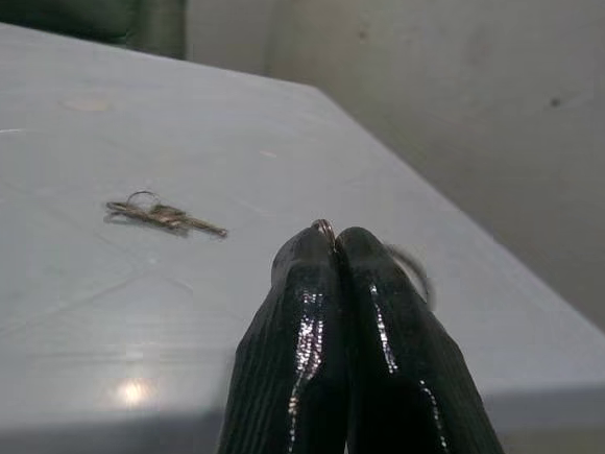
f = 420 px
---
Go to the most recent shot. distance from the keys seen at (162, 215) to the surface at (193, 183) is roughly 64 millimeters
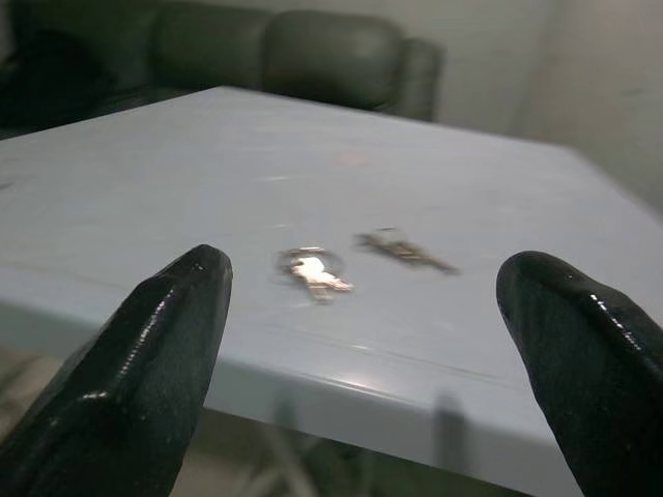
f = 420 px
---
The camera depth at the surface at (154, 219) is 338 millimeters.
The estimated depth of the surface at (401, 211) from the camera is 410 millimeters.
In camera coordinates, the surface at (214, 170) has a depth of 454 millimeters.
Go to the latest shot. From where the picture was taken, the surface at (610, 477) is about 67 millimeters away.
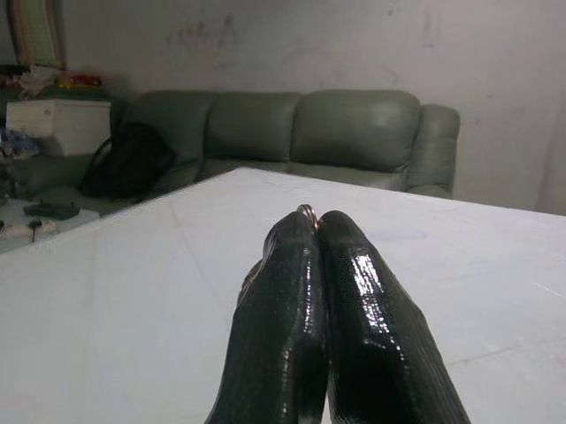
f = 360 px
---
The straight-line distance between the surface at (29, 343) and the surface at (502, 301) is 425 millimeters.
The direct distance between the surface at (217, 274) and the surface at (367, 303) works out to 336 millimeters.
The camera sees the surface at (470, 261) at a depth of 440 millimeters.
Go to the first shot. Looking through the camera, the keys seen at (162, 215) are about 293 millimeters away.
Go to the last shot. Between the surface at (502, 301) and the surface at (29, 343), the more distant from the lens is the surface at (502, 301).
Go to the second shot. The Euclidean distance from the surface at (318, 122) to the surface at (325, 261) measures 542 millimeters.
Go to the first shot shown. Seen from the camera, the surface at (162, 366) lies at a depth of 194 millimeters.
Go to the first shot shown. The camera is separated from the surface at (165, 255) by 260 millimeters.
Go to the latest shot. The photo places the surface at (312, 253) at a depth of 73 millimeters.
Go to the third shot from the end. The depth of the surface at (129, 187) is 319 millimeters.
